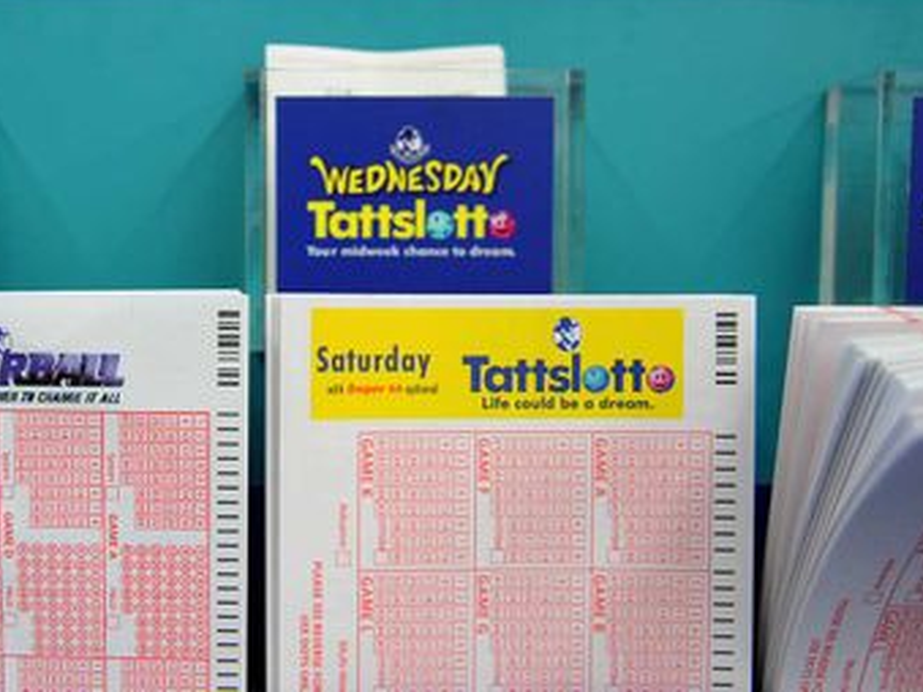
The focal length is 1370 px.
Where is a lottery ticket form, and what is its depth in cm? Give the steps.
Pixel: (513, 491)
Endpoints: (273, 491), (747, 491)
Apparent size = 747 - 273 = 474 px
Real size ≈ 9.1 cm
Distance = focal length · real size / apparent size = 1370 · 9.1 / 474 = 26.3 cm
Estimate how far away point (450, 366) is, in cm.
26.4
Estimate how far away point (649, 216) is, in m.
0.311
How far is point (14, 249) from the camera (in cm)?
31.4
